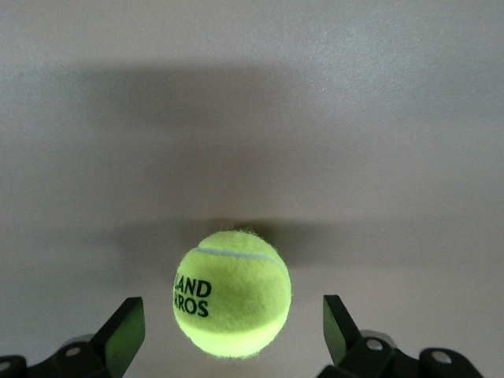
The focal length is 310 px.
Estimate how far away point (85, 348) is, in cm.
10.5
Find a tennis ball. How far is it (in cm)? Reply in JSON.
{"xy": [231, 287], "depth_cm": 15.1}
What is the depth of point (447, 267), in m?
0.205
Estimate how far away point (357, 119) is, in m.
0.174
